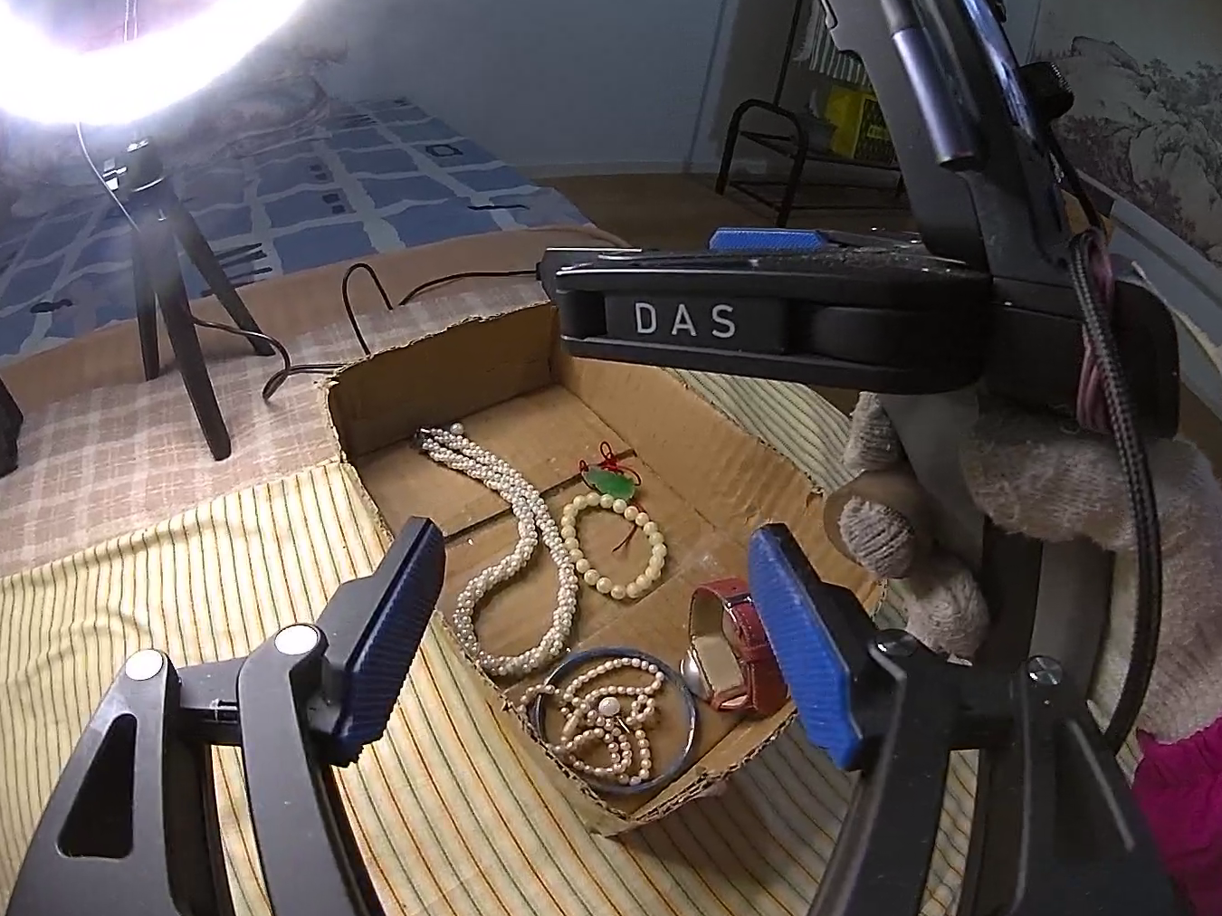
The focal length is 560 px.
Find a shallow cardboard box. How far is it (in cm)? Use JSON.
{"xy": [535, 405], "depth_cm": 36.5}
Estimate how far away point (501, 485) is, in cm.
29.7
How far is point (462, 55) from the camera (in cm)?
140.4
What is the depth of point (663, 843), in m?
0.171
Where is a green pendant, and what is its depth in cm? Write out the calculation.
Position in the image: (611, 483)
Opposite edges: (582, 476), (635, 490)
Apparent size = √((635 - 582)² + (490 - 476)²) = 55 px
True size ≈ 3.1 cm
Distance from the camera = focal length · true size / apparent size = 560 · 3.1 / 55 = 31.6 cm
